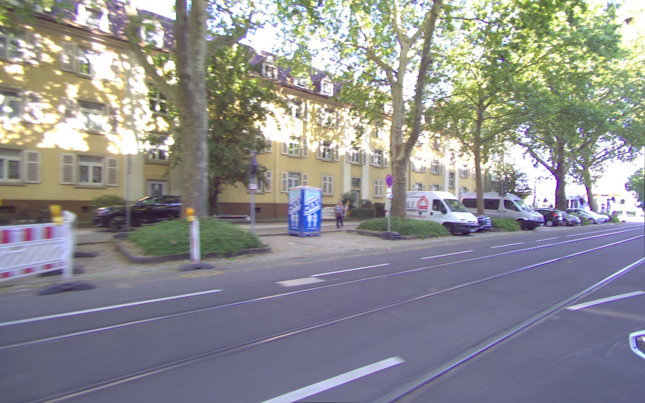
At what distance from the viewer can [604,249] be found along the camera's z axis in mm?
11574

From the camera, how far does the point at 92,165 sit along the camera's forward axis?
19033mm

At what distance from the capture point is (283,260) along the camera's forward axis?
928 centimetres

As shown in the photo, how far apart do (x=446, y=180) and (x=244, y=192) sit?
27542mm

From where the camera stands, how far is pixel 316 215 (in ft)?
51.4

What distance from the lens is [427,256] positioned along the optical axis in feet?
32.2

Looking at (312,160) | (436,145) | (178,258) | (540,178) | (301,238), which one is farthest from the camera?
(540,178)

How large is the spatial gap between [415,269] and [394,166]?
10.3m

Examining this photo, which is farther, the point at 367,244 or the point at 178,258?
the point at 367,244

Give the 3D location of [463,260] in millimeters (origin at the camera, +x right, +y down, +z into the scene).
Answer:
(3823, 1491, 9162)

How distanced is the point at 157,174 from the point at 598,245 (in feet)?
74.1

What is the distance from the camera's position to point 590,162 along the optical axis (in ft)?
144

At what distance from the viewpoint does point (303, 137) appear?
27663mm

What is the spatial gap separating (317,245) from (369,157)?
21657 millimetres

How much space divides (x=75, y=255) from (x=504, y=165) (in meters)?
49.5

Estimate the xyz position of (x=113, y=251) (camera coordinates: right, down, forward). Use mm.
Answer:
(-6254, 1354, 9769)

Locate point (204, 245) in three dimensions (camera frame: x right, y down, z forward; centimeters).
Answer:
(-339, 113, 927)

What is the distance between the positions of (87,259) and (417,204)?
15.8 meters

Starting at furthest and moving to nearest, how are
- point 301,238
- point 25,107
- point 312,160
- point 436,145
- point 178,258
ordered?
1. point 436,145
2. point 312,160
3. point 25,107
4. point 301,238
5. point 178,258

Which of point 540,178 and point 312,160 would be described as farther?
point 540,178

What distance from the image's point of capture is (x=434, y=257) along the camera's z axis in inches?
375

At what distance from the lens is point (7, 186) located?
16424 mm

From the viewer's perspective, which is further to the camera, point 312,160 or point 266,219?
point 312,160
